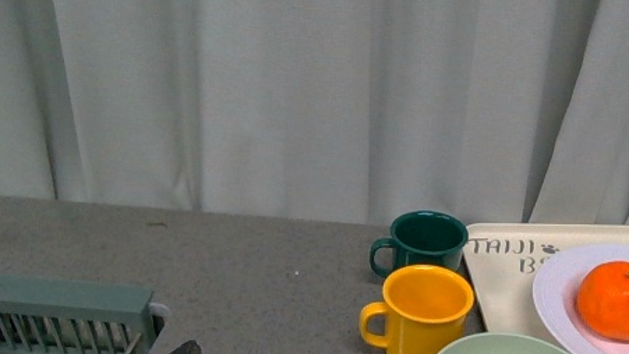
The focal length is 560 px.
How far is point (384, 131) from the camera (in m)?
0.626
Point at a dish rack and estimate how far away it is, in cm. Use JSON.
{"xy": [34, 350], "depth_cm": 54.5}
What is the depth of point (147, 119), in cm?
62.8
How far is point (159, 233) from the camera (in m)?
0.651
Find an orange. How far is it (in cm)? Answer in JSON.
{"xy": [619, 301], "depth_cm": 49.3}
